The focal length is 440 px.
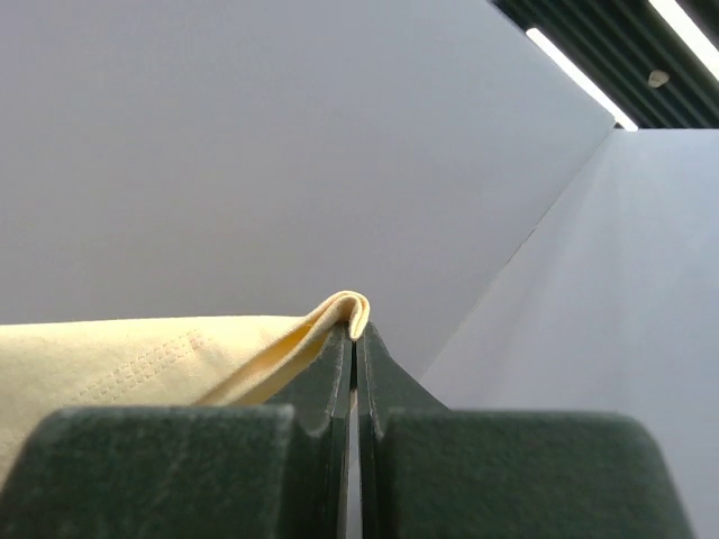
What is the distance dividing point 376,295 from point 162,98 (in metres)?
0.36

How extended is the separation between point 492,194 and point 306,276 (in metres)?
0.28

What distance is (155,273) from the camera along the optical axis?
56.2 centimetres

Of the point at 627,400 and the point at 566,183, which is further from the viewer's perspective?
the point at 566,183

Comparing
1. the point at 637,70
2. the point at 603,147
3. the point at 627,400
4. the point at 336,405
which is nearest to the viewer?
the point at 336,405

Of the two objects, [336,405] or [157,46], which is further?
[157,46]

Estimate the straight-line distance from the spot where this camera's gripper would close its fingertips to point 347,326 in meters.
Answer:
0.01

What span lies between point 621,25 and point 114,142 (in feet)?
7.20

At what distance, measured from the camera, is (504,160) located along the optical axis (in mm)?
586

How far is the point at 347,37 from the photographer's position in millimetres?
500

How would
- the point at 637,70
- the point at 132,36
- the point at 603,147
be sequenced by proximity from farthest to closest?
the point at 637,70 → the point at 603,147 → the point at 132,36

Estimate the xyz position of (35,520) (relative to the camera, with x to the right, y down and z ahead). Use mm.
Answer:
(-22, 16, 29)

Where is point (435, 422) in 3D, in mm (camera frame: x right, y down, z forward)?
(6, 11, 33)

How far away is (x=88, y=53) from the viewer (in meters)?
0.47

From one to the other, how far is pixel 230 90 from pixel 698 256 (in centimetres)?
52.3

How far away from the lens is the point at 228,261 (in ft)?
1.88

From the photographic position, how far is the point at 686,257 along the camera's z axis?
43.8 cm

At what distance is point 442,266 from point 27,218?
524mm

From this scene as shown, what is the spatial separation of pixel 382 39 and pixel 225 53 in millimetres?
179

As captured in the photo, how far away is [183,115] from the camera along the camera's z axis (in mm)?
507

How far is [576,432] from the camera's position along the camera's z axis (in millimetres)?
33

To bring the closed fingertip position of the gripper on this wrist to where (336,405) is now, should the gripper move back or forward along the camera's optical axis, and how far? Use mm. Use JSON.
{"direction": "back", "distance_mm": 70}

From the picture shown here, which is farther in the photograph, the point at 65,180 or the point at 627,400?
the point at 65,180

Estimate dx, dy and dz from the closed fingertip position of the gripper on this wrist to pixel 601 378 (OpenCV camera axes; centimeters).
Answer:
(25.1, 8.9, 30.3)

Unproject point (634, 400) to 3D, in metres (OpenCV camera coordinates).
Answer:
(0.261, 0.120, 0.416)

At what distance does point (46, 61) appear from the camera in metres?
0.47

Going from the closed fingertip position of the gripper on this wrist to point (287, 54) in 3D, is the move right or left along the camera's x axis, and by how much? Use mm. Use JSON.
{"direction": "left", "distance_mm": 81}
